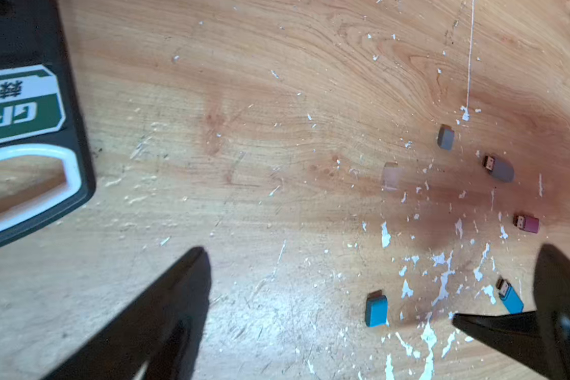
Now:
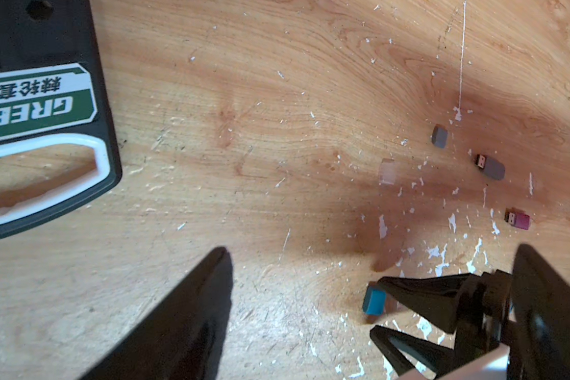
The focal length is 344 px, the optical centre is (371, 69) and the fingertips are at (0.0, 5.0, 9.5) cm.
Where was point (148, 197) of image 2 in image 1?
[127, 211]
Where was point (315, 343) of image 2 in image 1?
[313, 360]
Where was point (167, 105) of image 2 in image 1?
[148, 109]
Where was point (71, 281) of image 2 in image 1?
[40, 306]
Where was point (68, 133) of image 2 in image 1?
[32, 144]
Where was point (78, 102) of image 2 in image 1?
[43, 109]
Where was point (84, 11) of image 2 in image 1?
[49, 6]
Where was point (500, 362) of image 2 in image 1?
out of view
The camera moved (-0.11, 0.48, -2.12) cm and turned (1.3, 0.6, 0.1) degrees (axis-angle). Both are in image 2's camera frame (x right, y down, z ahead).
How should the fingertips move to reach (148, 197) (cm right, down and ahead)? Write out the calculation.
Same point in image 1: (127, 211)
Lens distortion: small
With the camera's turn undone = (127, 211) rotated by (-1.3, -0.6, -0.1) degrees = (119, 222)
Disparity in x = 119 − 148 = -29 px
Pixels from centre = 119 − 371 = -252 px
Depth = (focal length × move right − pixels from centre × move ahead) / disparity = (344 × (-0.11) − (-252) × (-2.12)) / (-29) = (-37.84 − 534.24) / (-29) = -572.08 / (-29) = 19.7 cm
Right of the camera ≈ -12.9 cm
Down from the camera ≈ 6.9 cm
From the fingertips = (right, down, depth) − fingertips = (-12.9, 6.9, 19.7) − (0.0, 5.0, 9.5) = (-12.9, 1.9, 10.2) cm
Between the fingers? no
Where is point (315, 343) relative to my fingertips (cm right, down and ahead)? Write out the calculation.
Same point in image 1: (313, 360)
Lens distortion: small
With the camera's turn undone = (313, 360) rotated by (-1.3, -0.6, -0.1) degrees = (309, 374)
Disparity in y = 374 − 343 = 31 px
Pixels from centre = 374 − 69 = 305 px
Depth = (focal length × move down − pixels from centre × move ahead) / disparity = (344 × 0.48 − 305 × (-2.12)) / 31 = (165.12 − (-646.6)) / 31 = 811.72 / 31 = 26.2 cm
Right of the camera ≈ -4.3 cm
Down from the camera ≈ 19.6 cm
From the fingertips = (right, down, depth) − fingertips = (-4.3, 19.6, 26.2) − (0.0, 5.0, 9.5) = (-4.3, 14.6, 16.7) cm
Between the fingers? no
